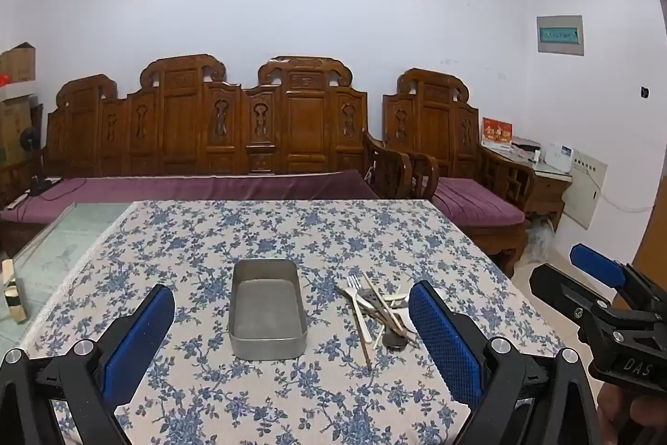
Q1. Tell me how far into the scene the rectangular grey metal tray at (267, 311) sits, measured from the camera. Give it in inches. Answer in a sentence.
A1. The camera is separated from the rectangular grey metal tray at (267, 311) by 20.1 in.

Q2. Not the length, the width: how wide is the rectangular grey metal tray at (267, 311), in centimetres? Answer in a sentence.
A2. The physical width of the rectangular grey metal tray at (267, 311) comes out to 13.7 cm.

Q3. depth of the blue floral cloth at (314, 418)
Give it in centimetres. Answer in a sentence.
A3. Relative to the camera, the blue floral cloth at (314, 418) sits at a depth of 31.5 cm.

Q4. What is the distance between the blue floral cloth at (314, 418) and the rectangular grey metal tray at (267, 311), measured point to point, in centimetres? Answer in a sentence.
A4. A string stretched from the blue floral cloth at (314, 418) to the rectangular grey metal tray at (267, 311) would measure 22.9 cm.

